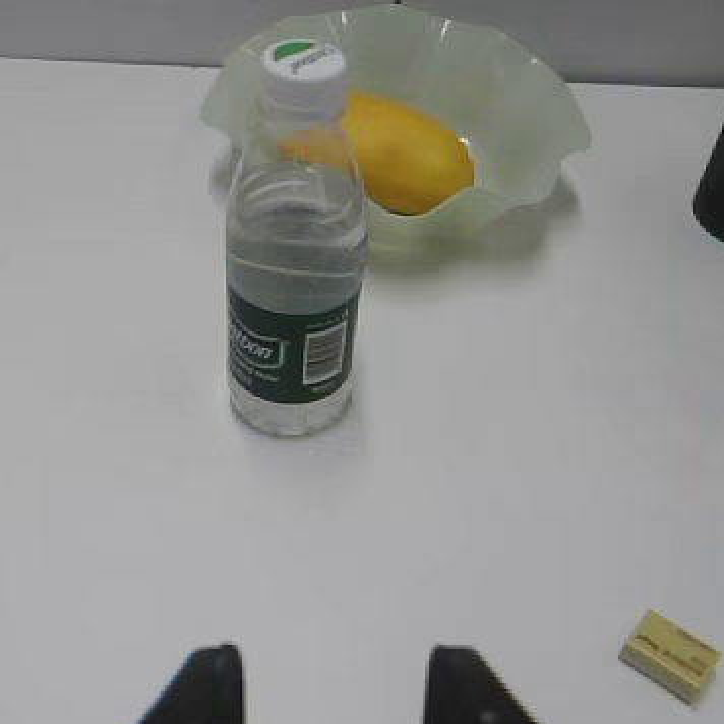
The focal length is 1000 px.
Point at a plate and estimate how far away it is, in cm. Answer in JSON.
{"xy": [533, 143], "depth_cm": 60.4}
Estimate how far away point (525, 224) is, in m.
0.595
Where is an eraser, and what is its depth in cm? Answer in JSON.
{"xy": [670, 655], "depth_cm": 39.1}
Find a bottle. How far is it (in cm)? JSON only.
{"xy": [295, 285], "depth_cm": 40.1}
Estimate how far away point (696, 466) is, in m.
0.472
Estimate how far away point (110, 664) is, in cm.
38.6
